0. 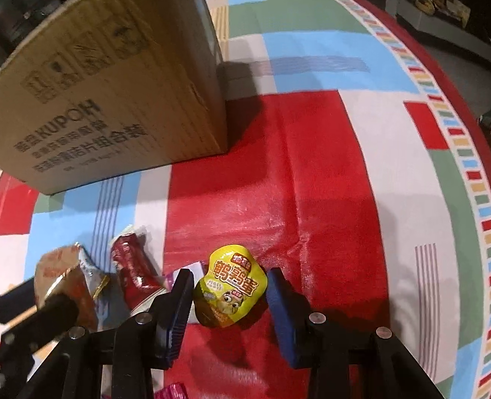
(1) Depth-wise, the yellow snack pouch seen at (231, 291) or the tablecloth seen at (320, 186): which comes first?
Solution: Closer: the yellow snack pouch
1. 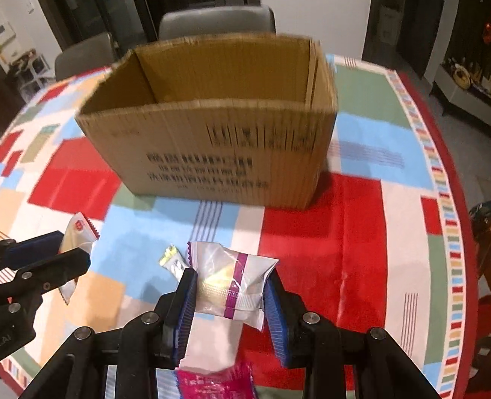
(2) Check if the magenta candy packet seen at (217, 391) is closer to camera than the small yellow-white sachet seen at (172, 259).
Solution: yes
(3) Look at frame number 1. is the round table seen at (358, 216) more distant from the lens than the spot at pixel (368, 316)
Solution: yes
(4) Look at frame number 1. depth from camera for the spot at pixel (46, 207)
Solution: Approximately 30.6 centimeters.
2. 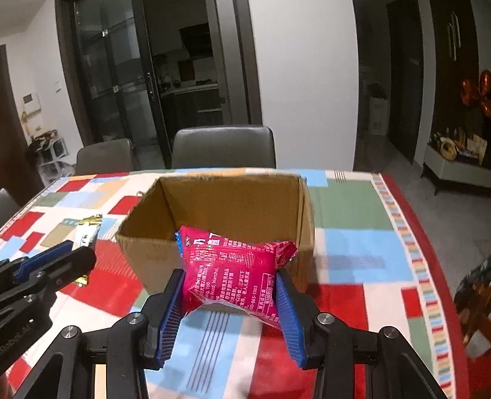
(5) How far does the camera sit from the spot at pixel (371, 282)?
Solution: 33.0 centimeters from the camera.
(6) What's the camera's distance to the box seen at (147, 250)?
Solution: Estimated at 24.8 centimeters.
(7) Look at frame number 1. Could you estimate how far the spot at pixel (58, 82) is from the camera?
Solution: Depth: 65.9 centimeters.
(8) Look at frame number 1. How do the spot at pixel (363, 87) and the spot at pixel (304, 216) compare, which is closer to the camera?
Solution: The spot at pixel (304, 216), by the look of it.
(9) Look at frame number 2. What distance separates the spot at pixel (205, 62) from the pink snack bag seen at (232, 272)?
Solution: My estimate is 396.7 centimeters.
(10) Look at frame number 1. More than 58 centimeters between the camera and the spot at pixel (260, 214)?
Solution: no
